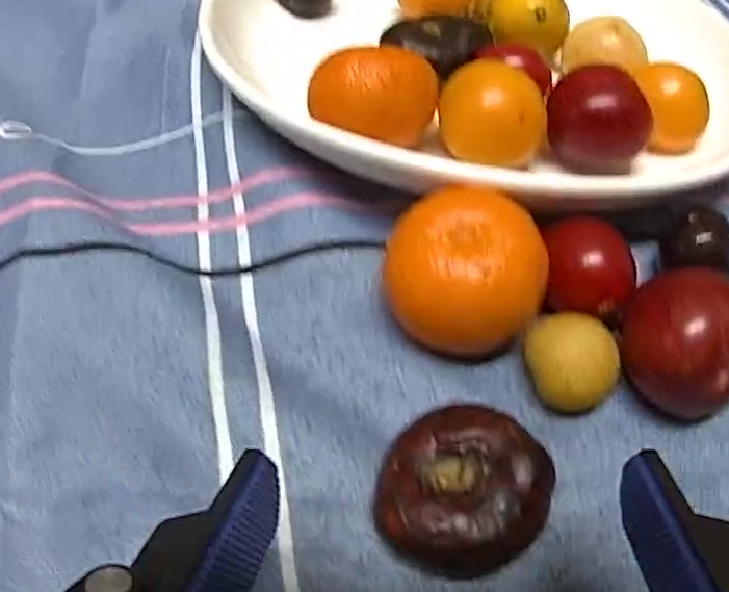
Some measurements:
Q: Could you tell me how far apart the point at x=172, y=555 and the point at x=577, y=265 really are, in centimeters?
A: Just about 13.3 centimeters.
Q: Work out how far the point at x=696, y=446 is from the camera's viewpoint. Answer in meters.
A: That's 0.159 meters.
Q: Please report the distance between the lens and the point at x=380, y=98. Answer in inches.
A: 7.7 inches.
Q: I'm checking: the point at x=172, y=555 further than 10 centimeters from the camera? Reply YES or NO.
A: NO
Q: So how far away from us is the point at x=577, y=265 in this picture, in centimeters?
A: Its depth is about 17.3 centimeters.
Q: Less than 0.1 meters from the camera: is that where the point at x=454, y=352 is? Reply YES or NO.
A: NO
